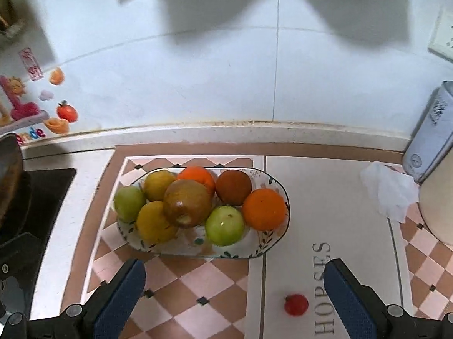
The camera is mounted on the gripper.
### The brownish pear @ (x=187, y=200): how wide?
The brownish pear @ (x=187, y=200): about 6.1 centimetres.

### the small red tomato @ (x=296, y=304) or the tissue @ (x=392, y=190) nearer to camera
The small red tomato sits closer.

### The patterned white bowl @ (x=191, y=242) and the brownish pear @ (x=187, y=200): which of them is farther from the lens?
Probably the patterned white bowl.

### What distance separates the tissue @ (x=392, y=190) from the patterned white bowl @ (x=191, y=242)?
Roughly 36.6 centimetres in a straight line.

